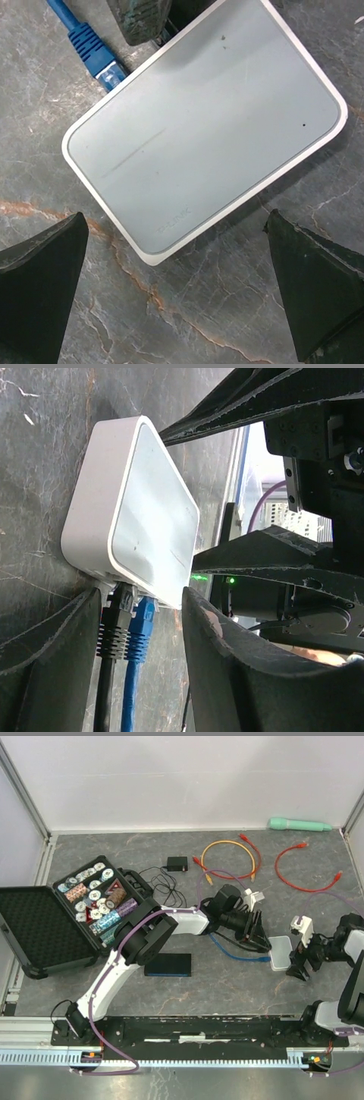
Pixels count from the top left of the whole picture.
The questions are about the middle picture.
Operator: Question for the scene: gripper goes 5 cm ahead in its facing direction — is the white switch located at column 140, row 512 still beyond it?
Robot: no
Operator: How far away from the fingertips is the blue plug located at column 141, row 630? (in centimetres) Digits only.
Robot: 2.9
Operator: distance left right from fingers to the black plug located at column 117, row 621? (in centimetres) Digits only. Positive means right.
Robot: -0.9
Operator: What's the camera's distance to the black plug located at column 117, row 621? (in centimetres) Digits only.
Robot: 15.0
